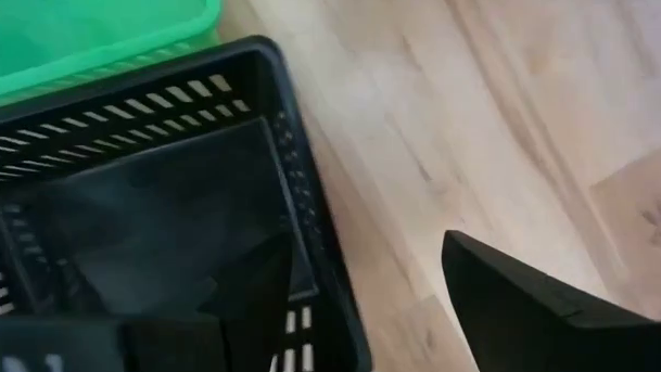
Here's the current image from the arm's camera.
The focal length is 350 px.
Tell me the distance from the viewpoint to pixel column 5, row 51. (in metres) 0.156 m.
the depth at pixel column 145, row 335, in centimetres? 3.6 cm.
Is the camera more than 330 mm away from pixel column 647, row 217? No.
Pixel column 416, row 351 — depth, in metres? 0.172 m.
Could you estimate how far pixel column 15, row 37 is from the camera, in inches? 6.1 in.
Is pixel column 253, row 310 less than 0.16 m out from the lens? Yes.
